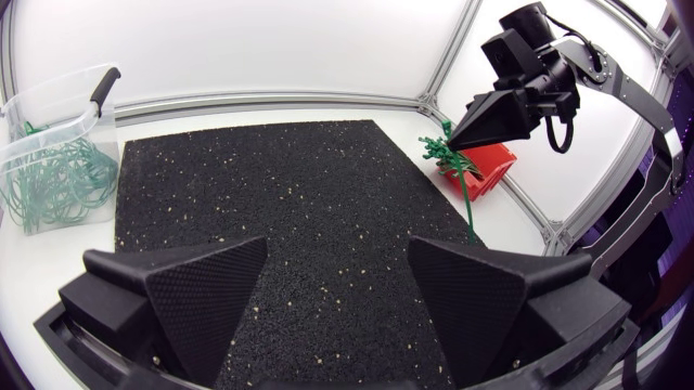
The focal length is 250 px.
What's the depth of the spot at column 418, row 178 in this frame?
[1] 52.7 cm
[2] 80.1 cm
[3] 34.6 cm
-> 1
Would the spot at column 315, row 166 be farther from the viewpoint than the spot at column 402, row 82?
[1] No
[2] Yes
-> 1
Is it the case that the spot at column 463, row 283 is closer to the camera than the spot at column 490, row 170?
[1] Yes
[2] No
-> 1
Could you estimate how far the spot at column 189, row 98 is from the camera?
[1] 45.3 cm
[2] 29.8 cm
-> 1
